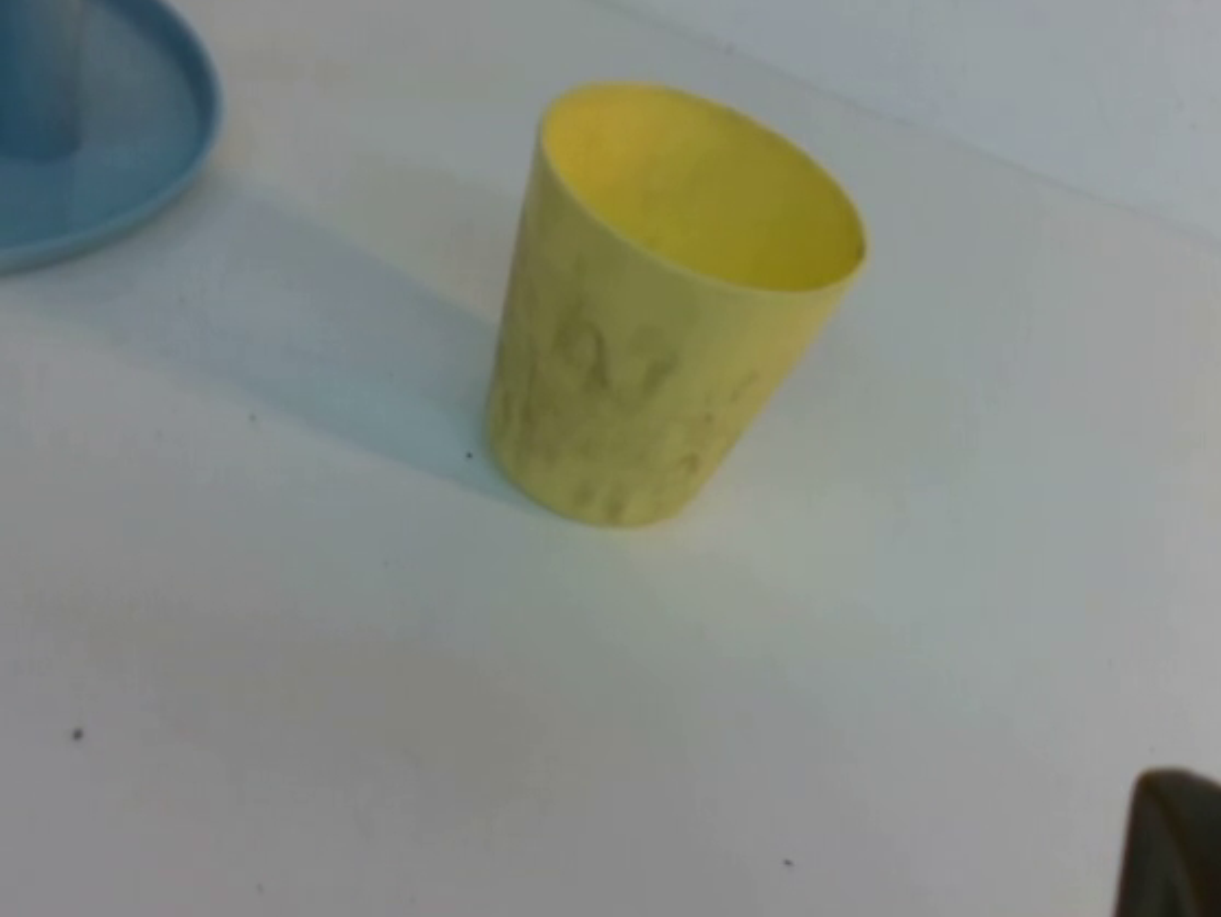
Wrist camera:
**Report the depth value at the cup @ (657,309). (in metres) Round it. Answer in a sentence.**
The distance from the camera to the cup @ (657,309) is 0.27 metres.

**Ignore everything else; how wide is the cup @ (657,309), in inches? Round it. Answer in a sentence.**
The true width of the cup @ (657,309) is 3 inches.

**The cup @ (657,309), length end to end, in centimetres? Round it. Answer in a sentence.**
Based on the photo, the length of the cup @ (657,309) is estimated at 10 centimetres.

